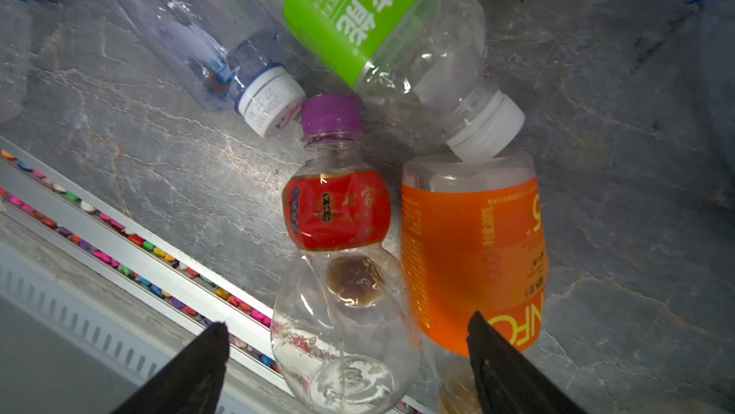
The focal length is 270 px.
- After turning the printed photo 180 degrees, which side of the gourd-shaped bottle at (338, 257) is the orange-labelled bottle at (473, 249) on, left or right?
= left
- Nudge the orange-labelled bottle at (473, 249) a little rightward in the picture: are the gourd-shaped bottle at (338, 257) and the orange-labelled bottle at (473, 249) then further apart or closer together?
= further apart
